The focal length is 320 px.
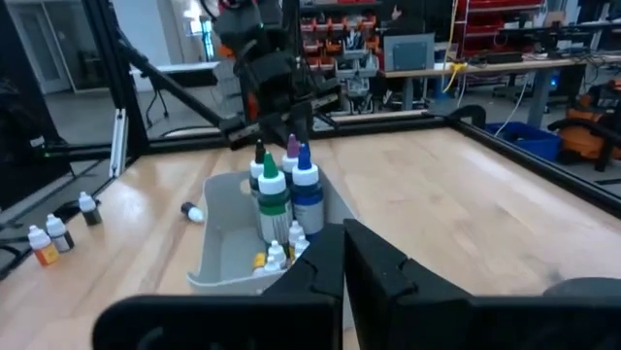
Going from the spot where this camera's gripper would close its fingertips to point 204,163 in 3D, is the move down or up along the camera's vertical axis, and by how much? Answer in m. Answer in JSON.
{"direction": "up", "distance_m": 0.040}

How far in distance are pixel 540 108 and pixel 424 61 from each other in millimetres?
1133

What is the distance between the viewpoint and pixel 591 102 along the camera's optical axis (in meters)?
2.241

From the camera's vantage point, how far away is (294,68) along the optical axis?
42.5 centimetres

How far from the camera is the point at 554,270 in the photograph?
31.0 cm

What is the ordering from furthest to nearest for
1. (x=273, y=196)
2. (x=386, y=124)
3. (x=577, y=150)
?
(x=577, y=150) > (x=386, y=124) > (x=273, y=196)

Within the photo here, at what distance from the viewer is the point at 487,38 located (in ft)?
11.574

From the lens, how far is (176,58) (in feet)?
13.519

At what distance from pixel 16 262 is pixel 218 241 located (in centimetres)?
24.7

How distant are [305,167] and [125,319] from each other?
28.9cm

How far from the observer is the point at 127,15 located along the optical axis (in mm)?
3872

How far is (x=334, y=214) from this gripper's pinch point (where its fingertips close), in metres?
0.223

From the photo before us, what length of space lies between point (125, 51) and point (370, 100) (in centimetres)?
172.5

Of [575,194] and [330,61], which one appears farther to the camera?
[330,61]

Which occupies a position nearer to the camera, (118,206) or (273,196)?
(273,196)

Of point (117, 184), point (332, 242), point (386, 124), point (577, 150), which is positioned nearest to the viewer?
point (332, 242)

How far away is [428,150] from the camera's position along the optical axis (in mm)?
632

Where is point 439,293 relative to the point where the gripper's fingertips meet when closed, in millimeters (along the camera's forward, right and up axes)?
(-50, 13, -4)

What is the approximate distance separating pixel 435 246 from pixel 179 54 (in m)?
4.509

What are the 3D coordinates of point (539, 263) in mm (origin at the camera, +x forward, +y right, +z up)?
(320, 231, -91)

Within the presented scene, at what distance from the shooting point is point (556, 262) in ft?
1.049

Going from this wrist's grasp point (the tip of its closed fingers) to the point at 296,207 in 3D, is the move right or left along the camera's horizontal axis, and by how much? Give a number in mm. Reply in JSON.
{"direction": "left", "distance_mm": 27}

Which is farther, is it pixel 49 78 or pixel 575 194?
pixel 49 78

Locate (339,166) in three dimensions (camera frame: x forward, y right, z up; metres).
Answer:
(0.581, 0.049, 0.014)

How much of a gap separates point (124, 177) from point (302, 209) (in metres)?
0.436

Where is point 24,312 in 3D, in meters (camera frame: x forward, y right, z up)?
(0.303, -0.276, -0.132)

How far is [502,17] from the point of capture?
349.2cm
